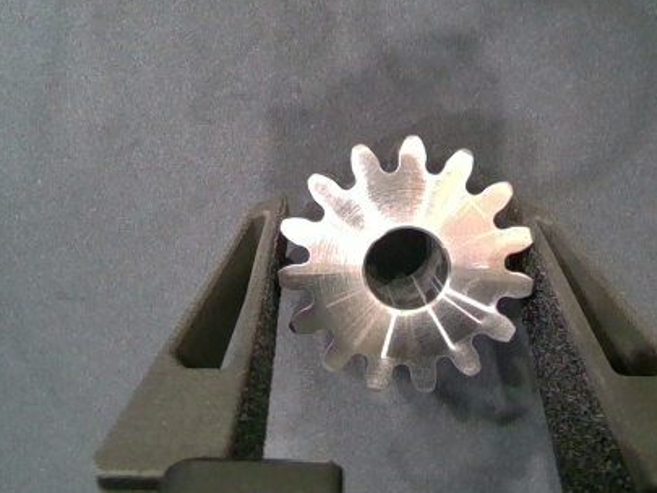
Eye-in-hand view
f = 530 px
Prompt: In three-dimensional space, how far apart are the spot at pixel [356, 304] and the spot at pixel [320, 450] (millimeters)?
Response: 80 millimetres.

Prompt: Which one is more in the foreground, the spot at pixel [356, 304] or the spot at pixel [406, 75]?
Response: The spot at pixel [356, 304].

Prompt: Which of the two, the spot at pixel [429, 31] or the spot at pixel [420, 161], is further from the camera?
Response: The spot at pixel [429, 31].

